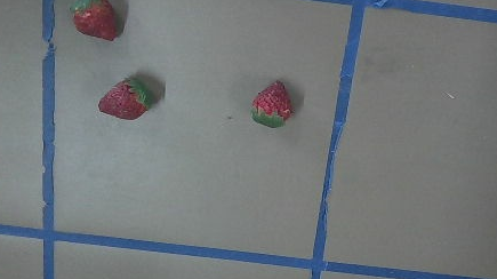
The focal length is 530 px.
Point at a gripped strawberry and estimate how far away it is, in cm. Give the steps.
Position in the image: (270, 106)
Opposite edges: (258, 122), (287, 93)
Span in the image = √((287 − 258)² + (122 − 93)²) = 41 px
True span ≈ 3.3 cm
Depth = focal length × true span / span in the image = 530 × 3.3 / 41 = 42.7 cm
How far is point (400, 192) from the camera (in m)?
0.459
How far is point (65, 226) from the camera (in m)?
0.469
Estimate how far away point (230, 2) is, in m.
0.415
